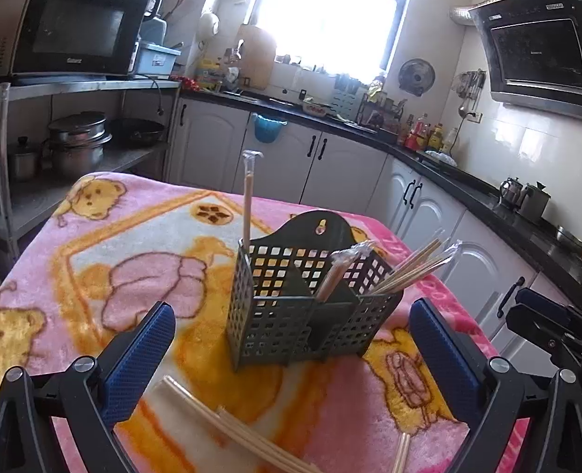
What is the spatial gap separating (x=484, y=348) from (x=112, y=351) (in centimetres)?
56.1

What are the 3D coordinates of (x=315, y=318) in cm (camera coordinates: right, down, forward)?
(2.5, 8.5, 28.9)

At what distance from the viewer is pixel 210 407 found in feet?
0.769

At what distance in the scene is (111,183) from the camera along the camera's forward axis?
53.5 cm

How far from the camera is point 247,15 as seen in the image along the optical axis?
5.388 ft

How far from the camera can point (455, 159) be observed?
1712 mm

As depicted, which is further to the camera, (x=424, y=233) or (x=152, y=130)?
(x=152, y=130)

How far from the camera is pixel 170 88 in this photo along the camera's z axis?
1328mm

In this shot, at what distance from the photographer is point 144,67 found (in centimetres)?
100.8

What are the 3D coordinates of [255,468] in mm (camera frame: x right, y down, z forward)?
(-30, 204, 190)

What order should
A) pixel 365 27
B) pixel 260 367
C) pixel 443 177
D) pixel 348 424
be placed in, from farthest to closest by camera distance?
pixel 365 27, pixel 443 177, pixel 260 367, pixel 348 424

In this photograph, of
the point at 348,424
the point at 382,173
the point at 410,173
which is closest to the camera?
the point at 348,424

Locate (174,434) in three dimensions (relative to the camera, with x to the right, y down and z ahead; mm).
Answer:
(-103, 177, 196)

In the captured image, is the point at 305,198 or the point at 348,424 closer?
the point at 348,424

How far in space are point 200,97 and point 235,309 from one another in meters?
1.474

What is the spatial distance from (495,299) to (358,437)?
2.078 feet

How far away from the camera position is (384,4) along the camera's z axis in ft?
5.449

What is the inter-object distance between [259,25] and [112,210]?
2.006 metres

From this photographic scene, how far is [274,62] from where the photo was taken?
1830 mm

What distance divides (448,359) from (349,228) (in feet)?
0.832

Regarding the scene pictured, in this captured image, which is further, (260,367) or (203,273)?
(203,273)

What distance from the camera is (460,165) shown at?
1.646 meters

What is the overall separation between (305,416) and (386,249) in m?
0.493
